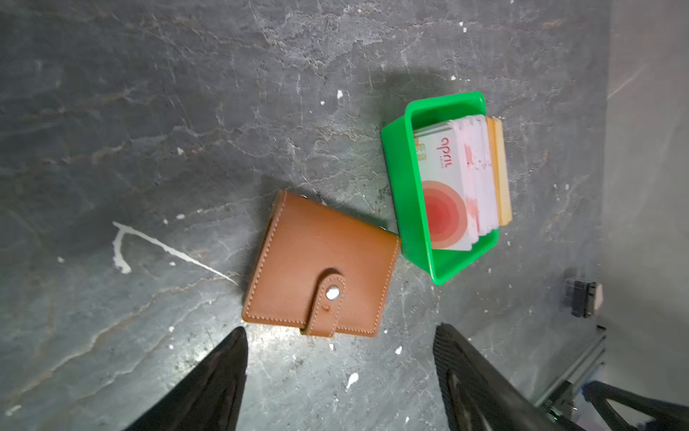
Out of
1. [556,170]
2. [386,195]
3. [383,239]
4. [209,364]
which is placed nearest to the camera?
[209,364]

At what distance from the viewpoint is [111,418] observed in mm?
127

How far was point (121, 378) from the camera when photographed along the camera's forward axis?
128mm

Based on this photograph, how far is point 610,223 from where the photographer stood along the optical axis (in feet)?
1.699

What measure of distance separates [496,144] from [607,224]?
55.1cm

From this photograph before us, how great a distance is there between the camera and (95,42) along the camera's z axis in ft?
0.381

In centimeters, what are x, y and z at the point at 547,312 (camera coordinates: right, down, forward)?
(33.1, 16.6, 39.2)

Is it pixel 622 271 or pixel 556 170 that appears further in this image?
pixel 622 271

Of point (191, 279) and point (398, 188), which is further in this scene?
point (398, 188)

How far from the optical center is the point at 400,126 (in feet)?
0.577

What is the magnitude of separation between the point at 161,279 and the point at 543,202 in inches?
18.31

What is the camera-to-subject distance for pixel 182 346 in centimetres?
14.1

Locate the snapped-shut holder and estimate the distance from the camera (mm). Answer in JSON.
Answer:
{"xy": [320, 261], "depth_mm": 166}

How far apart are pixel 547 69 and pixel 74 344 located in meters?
0.545

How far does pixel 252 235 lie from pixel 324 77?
11.7cm

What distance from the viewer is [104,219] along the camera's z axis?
0.121 meters

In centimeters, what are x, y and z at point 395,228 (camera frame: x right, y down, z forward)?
(4.6, 2.0, 21.7)

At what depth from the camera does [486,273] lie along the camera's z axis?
0.296 meters
